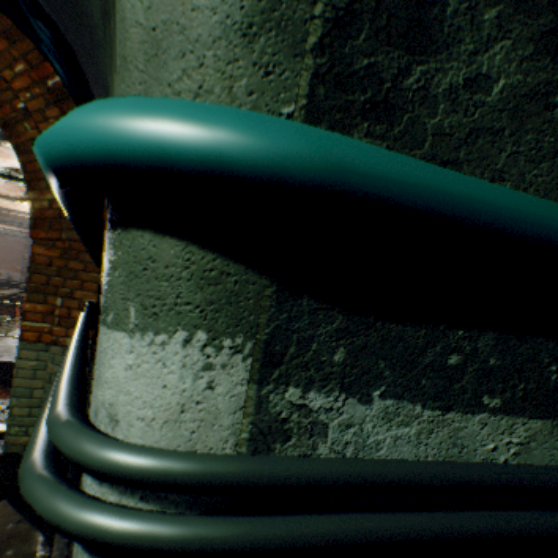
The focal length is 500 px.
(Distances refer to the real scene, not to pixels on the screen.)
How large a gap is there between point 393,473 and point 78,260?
4.88 metres

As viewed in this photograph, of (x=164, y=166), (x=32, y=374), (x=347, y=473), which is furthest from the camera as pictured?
(x=32, y=374)

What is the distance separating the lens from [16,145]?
522cm

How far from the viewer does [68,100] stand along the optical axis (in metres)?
5.19

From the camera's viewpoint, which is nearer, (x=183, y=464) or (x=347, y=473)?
(x=183, y=464)

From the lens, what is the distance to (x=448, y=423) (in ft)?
3.10

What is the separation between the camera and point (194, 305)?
2.73 feet

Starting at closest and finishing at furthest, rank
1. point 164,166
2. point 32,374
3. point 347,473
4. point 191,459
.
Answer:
point 164,166
point 191,459
point 347,473
point 32,374

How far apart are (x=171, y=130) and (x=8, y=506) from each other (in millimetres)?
4989

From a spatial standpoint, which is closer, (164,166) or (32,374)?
(164,166)

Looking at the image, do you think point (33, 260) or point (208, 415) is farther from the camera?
point (33, 260)

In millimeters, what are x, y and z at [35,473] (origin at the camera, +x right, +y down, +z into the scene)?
(-407, 336, 892)

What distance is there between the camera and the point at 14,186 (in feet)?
59.3

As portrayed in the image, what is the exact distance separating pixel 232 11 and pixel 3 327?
1509 inches

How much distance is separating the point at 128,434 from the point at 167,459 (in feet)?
0.35

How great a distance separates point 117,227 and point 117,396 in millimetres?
284

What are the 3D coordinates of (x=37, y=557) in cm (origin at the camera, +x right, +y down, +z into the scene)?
(-161, 189, 348)

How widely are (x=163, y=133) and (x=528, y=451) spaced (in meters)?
0.93

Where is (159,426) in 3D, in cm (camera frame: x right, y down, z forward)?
(-19, 24, 83)

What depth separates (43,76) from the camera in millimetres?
5136

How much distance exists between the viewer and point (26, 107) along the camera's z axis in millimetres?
5222

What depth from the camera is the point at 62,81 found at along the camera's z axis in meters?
5.17

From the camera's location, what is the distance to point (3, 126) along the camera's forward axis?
17.0 feet
